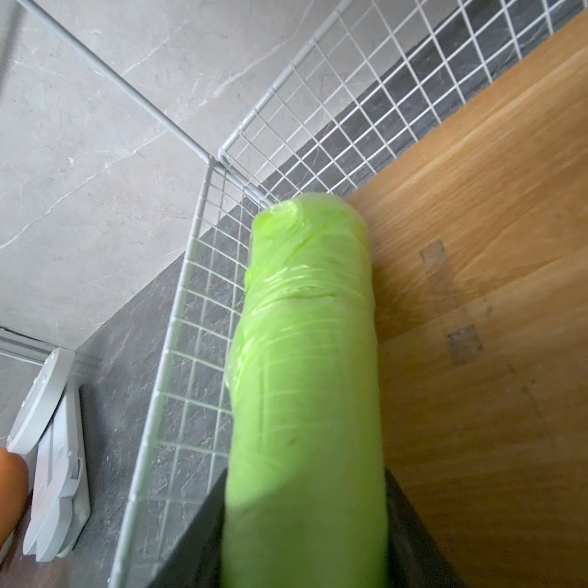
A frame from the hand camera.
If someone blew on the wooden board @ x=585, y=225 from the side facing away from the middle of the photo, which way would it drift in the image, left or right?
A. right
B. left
B.
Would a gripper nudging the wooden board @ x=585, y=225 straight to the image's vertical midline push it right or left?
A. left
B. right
A.
